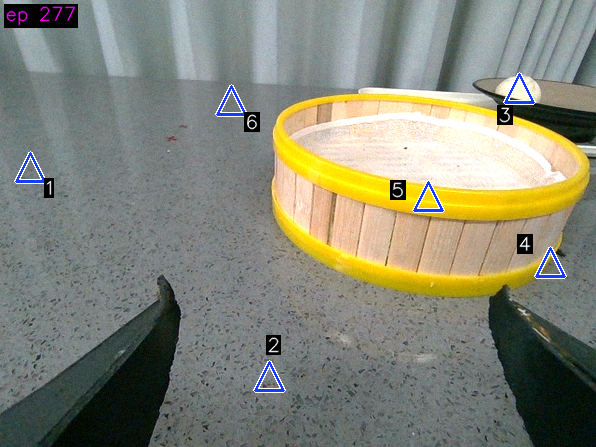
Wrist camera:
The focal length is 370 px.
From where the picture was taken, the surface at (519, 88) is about 476 mm away.
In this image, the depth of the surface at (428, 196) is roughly 185 mm.
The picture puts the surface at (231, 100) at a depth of 618 mm.
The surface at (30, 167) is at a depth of 345 mm.
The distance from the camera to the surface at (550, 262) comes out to 250 mm.
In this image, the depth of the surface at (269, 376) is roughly 164 mm.
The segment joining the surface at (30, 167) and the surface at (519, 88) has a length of 567 mm.
